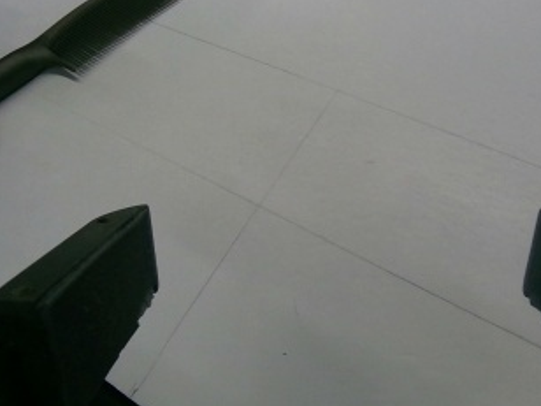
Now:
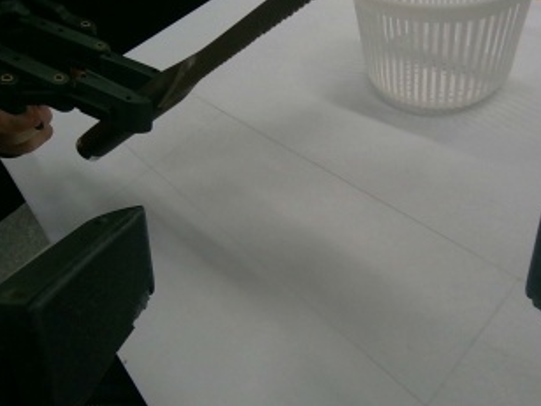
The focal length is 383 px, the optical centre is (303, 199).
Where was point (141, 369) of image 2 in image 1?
out of view
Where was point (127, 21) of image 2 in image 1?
out of view
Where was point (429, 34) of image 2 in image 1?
out of view
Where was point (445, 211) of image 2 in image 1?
[272, 45]
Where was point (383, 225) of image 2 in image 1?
[213, 65]
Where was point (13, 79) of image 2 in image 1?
moved
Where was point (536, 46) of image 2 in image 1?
out of view
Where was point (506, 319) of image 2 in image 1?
[327, 124]
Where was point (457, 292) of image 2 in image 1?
[284, 111]
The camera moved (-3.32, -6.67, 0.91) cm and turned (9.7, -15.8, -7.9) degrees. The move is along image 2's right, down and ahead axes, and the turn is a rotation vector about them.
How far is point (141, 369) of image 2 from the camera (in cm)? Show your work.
In image 1: out of view, so can't triangulate
Estimated depth ≈ 24.2 cm
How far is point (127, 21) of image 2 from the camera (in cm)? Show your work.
In image 1: out of view, so can't triangulate
Estimated depth ≈ 111.8 cm
